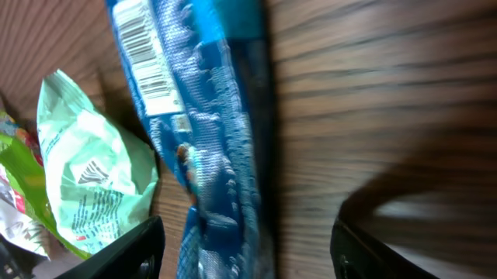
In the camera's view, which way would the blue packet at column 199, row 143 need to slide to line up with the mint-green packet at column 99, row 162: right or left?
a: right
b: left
b
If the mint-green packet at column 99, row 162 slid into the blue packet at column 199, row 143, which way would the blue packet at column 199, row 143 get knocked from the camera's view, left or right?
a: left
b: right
b
